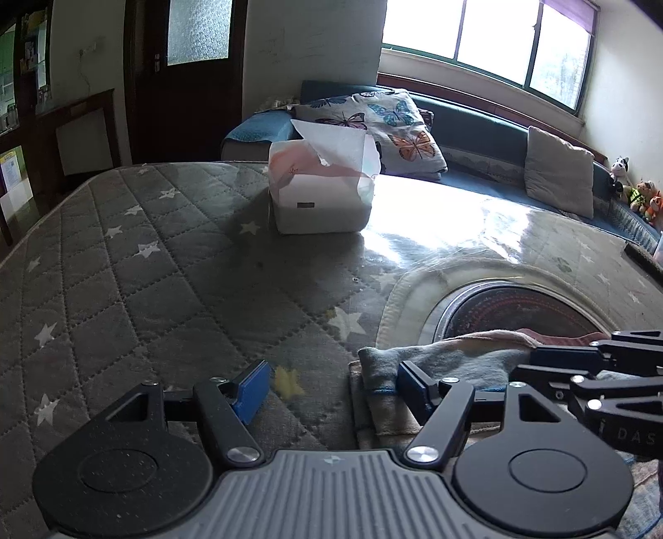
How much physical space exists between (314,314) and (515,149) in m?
1.955

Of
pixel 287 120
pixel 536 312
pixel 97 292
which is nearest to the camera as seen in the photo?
pixel 97 292

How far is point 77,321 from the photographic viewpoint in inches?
6.83

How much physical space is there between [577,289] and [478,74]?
2484 millimetres

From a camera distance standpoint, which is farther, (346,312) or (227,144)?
(227,144)

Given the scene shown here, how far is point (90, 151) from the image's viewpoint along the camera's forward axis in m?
1.599

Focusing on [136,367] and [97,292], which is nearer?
[136,367]

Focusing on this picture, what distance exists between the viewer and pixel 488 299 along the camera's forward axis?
0.819ft

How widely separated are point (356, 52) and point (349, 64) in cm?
9.1

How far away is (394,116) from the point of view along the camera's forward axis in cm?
128.5

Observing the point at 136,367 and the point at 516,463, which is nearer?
the point at 516,463

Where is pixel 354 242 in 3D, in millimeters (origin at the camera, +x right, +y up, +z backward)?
(19, 44, -282)

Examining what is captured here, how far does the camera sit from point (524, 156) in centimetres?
153.5

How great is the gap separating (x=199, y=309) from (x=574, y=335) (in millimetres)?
328

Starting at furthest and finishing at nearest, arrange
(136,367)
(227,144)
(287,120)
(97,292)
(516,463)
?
(287,120) > (227,144) > (97,292) > (136,367) > (516,463)

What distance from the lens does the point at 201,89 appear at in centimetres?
156.8

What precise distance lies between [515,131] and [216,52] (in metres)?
2.027

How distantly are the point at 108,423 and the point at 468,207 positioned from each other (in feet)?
1.425

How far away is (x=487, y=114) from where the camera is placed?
155.3cm

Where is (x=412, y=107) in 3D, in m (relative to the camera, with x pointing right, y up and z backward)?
(0.402, 0.935, -1.329)

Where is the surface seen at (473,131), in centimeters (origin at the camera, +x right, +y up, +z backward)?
(81.9, 93.4, -149.5)

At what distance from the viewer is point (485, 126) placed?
1468 mm

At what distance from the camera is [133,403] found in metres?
0.076
